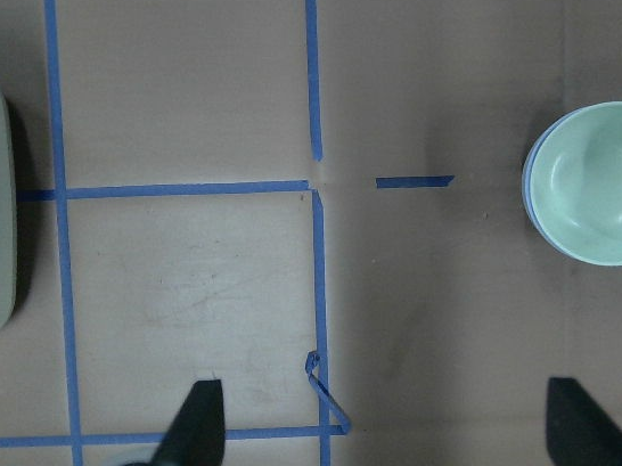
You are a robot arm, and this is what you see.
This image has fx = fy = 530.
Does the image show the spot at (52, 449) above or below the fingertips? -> below
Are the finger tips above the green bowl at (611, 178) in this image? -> no
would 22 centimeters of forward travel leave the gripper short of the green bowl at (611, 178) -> yes
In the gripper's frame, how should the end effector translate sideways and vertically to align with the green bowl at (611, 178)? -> 225 millimeters to the right, 36 millimeters up
